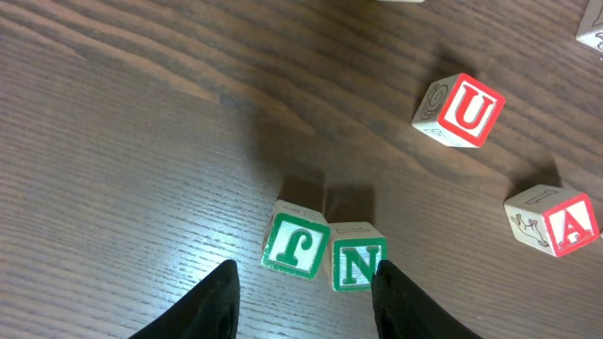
How far must the jaws travel forward to reach the level of the cube at 298,232? Use a full sentence. Answer: The cube at 298,232 lies ahead of the gripper tips, along the gripper axis, by 5.6 cm.
Relative to the gripper, is the block at 462,106 on the left? Answer: no
how much further forward from fingertips to the block at 462,106
Use a full sentence. Answer: Along where the gripper points, the separation between its tips and the block at 462,106 is 8.8 cm.
What lateral offset do the fingertips have to make up to be aligned with the cube at 298,232? Use a full sentence. Answer: To be in line with the cube at 298,232, the fingertips should slide 0.2 cm to the left.
On the wrist camera, does the arm need to shift up or down to be pointed dead at the block at 462,106? Use a full sentence. Answer: For the jaws to point directly at the block at 462,106, the camera frame direction is up.
